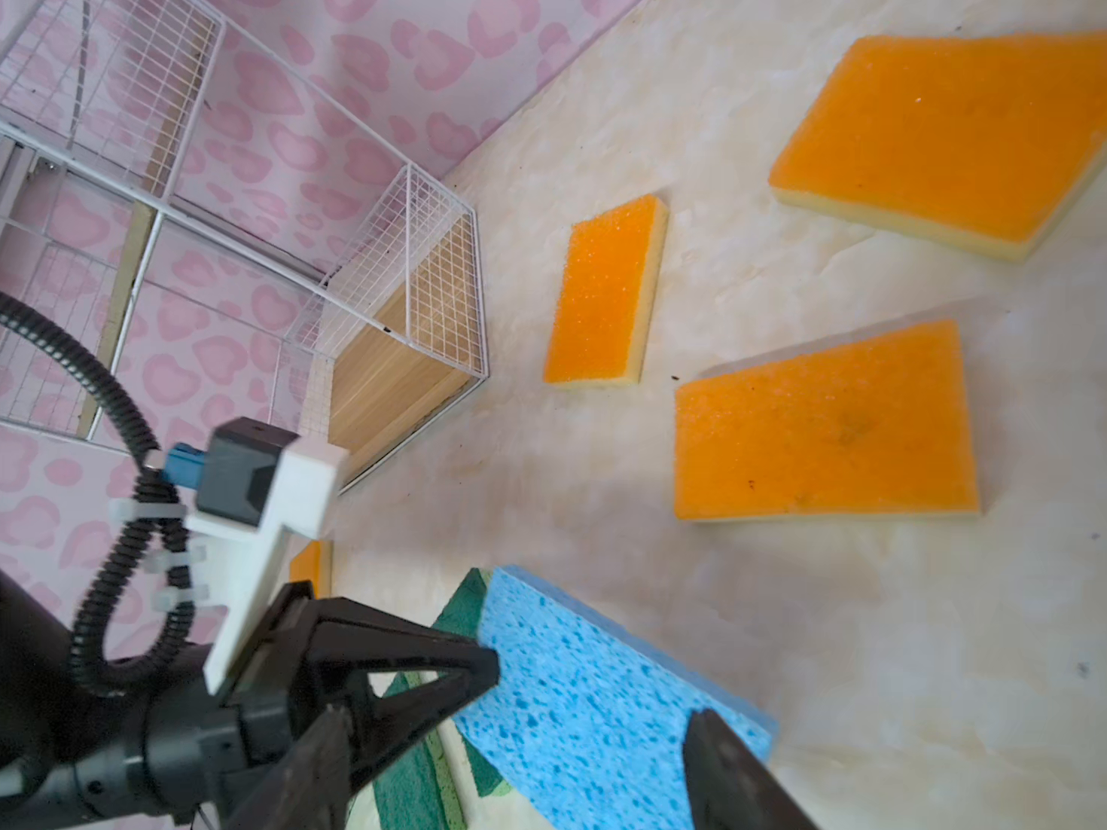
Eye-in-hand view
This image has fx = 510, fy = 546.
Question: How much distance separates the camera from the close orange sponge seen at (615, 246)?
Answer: approx. 332 millimeters

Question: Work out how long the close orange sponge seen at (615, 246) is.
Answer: approx. 116 millimeters

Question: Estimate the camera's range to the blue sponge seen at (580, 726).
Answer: approx. 195 millimeters

